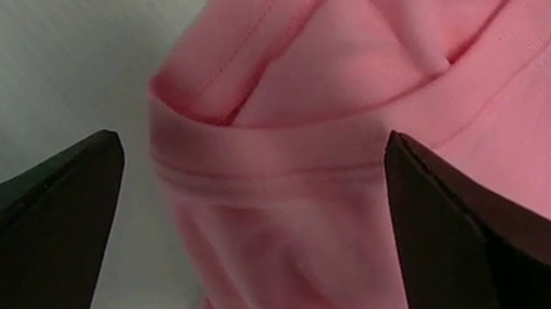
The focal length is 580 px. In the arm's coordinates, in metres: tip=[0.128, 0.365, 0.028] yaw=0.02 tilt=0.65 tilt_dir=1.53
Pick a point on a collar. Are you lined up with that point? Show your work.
Collar: at (306, 152)
Where the gripper would land if it went straight down: (252, 139)
Offset right in the image: about 0.015 m
Offset up in the image: about -0.003 m
Image right, in the arm's axes = (cos(yaw), sin(yaw)) = (cos(0.02), sin(0.02)) = (1.000, 0.020)
Image up, in the arm's axes = (-sin(yaw), cos(yaw)) = (-0.020, 1.000)
Move = offset right * image right + offset up * image up = 0.015 * (1.000, 0.020) + (-0.003) * (-0.020, 1.000) = (0.015, -0.003) m
Goal = tip + move = (0.128, 0.365) + (0.015, -0.003) = (0.143, 0.362) m
Distance to move = sqrt(0.015^2 + (-0.003)^2) = 0.015 m
Lined up (within 0.02 m)? 0.015 < 0.02, so yes
